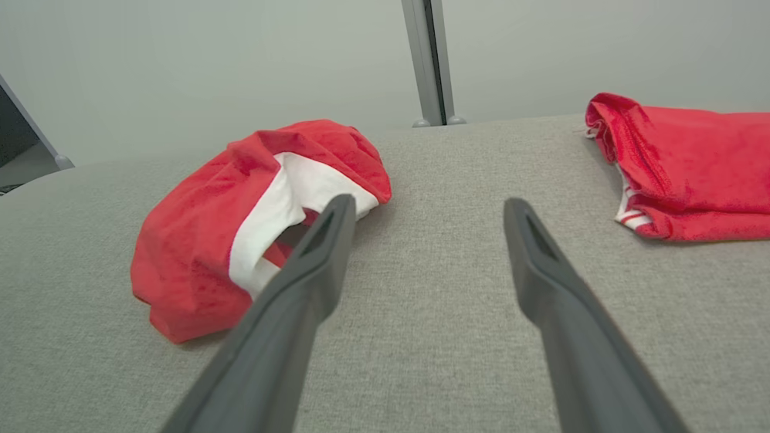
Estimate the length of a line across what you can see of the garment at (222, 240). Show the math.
True span ≈ 17.5 cm
Edge pixels: (146, 302), (357, 132)
Apparent span = √((357 − 146)² + (302 − 132)²) = 271 px
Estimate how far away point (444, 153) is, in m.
0.38
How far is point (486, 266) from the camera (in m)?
0.24
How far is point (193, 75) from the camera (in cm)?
75.3
